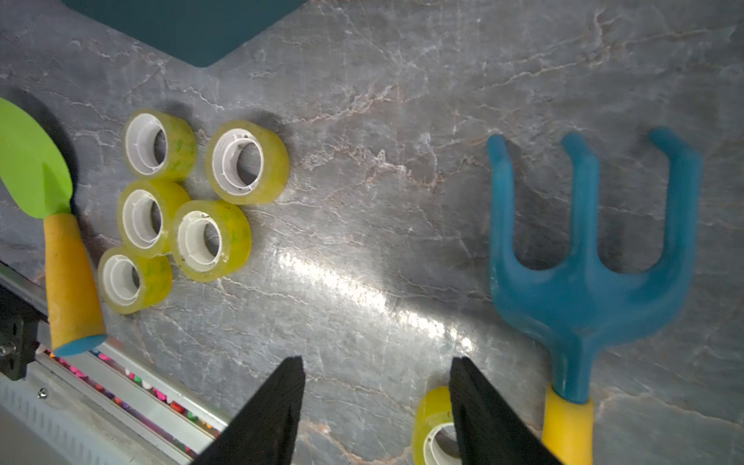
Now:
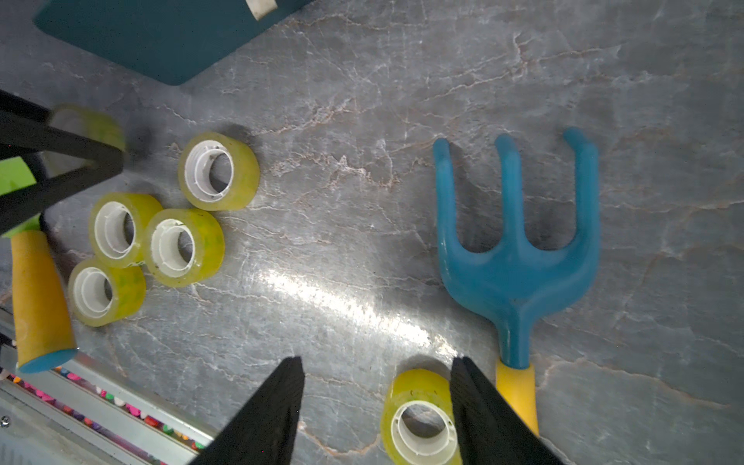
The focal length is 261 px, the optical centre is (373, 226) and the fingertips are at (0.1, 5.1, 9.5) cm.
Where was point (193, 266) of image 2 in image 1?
[219, 261]
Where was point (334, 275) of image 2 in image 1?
[367, 279]
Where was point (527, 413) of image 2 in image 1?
[583, 453]
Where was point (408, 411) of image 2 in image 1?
[443, 431]
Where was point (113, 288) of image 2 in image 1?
[141, 277]
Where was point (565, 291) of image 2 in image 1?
[640, 322]
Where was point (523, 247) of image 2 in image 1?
[593, 268]
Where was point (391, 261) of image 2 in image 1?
[429, 269]
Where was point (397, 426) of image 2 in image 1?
[429, 445]
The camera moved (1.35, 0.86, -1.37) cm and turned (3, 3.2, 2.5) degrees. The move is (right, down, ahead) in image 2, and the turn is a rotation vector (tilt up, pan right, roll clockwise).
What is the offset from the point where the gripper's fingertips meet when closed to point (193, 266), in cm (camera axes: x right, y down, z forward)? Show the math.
Same point in image 1: (219, 261)
Lens distortion: small
Without the rotation = (219, 261) rotated by (-3, -3.2, -2.5) degrees = (199, 284)
Parallax in y = 284 - 266 = 18 px
Pixels from centre = 284 - 226 = 58 px
Depth = (focal length * move down - pixels from centre * move ahead) / parallax = (261 * 0.86 - 58 * (-1.37)) / 18 = (224.46 - (-79.46)) / 18 = 303.92 / 18 = 16.9 cm
Right of the camera ≈ -11.7 cm
Down from the camera ≈ 2.4 cm
From the fingertips = (right, down, depth) - fingertips = (-11.7, 2.4, 16.9) - (0.1, 5.1, 9.5) = (-11.8, -2.7, 7.4) cm
Between the fingers? no
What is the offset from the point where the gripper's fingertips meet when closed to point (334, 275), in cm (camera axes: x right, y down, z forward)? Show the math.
Same point in image 1: (367, 279)
Lens distortion: small
Without the rotation = (367, 279) rotated by (-3, -3.2, -2.5) degrees = (355, 294)
Parallax in x = 355 - 334 = 21 px
Pixels from centre = 355 - 373 = -18 px
Depth = (focal length * move right - pixels from centre * move ahead) / parallax = (261 * 1.35 - (-18) * (-1.37)) / 21 = (352.35 - 24.66) / 21 = 327.69 / 21 = 15.6 cm
Right of the camera ≈ -2.3 cm
Down from the camera ≈ 2.7 cm
From the fingertips = (right, down, depth) - fingertips = (-2.3, 2.7, 15.6) - (0.1, 5.1, 9.5) = (-2.4, -2.4, 6.1) cm
Between the fingers? no
